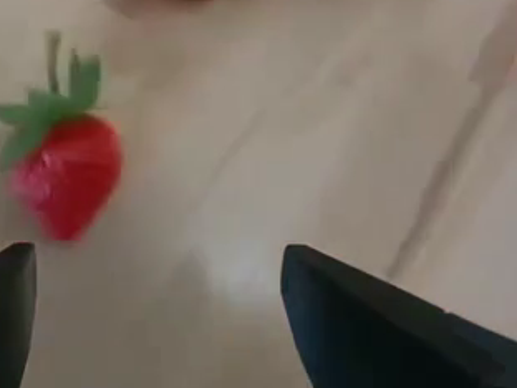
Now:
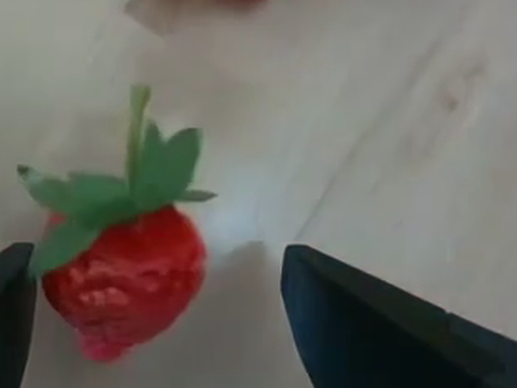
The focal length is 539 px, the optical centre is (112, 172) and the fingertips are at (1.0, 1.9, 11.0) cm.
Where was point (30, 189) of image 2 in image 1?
out of view
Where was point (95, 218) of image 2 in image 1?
[40, 125]
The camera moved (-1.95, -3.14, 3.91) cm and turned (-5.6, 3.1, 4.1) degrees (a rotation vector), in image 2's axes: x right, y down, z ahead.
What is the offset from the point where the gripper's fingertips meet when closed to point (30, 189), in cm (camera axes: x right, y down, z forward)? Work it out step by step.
Same point in image 1: out of view, so can't triangulate
Estimated depth ≈ 10.7 cm
Right of the camera = (x - centre x) × depth / focal length = (30 - 112) × 10.7 / 539 = -1.6 cm
Down from the camera = (y - centre y) × depth / focal length = (189 - 172) × 10.7 / 539 = 0.3 cm
From the fingertips = (right, down, depth) - fingertips = (-1.6, 0.3, 10.7) - (1.0, 1.9, 11.0) = (-2.6, -1.6, -0.3) cm
Between the fingers? maybe
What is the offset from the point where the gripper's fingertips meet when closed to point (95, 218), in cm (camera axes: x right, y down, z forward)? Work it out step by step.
Same point in image 1: (40, 125)
Lens distortion: small
With the camera's turn undone = (40, 125) rotated by (5.6, -3.1, -4.1) degrees = (4, 77)
Disparity in y = 77 - 218 = -141 px
Pixels from centre = 77 - 172 = -95 px
Depth = (focal length × move down - pixels from centre × move ahead) / disparity = (539 × (-3.14) - (-95) × 3.91) / (-141) = (-1692.46 - (-371.45)) / (-141) = -1321.01 / (-141) = 9.4 cm
Right of the camera = (x - centre x) × depth / focal length = (95 - 112) × 9.4 / 539 = -0.3 cm
Down from the camera = (y - centre y) × depth / focal length = (218 - 172) × 9.4 / 539 = 0.8 cm
From the fingertips = (right, down, depth) - fingertips = (-0.3, 0.8, 9.4) - (1.0, 1.9, 11.0) = (-1.3, -1.1, -1.6) cm
Between the fingers? maybe
